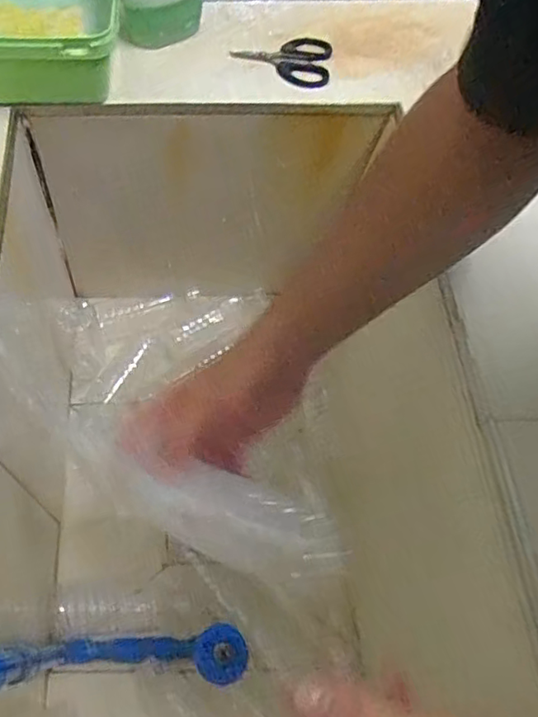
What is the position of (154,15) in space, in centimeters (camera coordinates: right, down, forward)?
(-12.6, -36.3, 60.2)

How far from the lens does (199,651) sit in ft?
1.957

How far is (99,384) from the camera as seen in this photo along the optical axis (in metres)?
0.820

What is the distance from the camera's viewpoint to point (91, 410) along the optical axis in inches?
32.00

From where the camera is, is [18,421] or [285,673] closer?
[285,673]

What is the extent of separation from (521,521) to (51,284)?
67.7 centimetres

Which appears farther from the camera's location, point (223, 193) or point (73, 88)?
point (223, 193)

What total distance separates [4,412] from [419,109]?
60.2cm

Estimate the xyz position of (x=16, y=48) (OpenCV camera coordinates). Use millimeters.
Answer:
(-234, -285, 500)

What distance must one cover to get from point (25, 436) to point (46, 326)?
0.162m

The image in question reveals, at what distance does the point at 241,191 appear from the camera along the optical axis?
84.3 cm

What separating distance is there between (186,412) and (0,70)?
15.12 inches

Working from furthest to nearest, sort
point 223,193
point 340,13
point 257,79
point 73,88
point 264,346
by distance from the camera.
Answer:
point 223,193 > point 340,13 > point 257,79 > point 73,88 > point 264,346

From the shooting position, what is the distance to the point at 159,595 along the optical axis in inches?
27.44

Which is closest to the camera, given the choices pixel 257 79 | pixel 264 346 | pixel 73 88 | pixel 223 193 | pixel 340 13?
pixel 264 346

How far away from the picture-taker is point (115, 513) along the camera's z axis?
2.523 feet

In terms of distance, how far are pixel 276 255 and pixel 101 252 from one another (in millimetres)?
278

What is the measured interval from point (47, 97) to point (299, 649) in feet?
2.163

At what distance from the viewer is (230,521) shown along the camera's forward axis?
403mm

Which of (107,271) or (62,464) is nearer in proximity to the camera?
(62,464)

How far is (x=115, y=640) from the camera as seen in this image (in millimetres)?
662

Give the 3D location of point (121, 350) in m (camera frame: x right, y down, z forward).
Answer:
(-0.227, -0.013, 0.845)

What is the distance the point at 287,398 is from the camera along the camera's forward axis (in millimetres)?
433
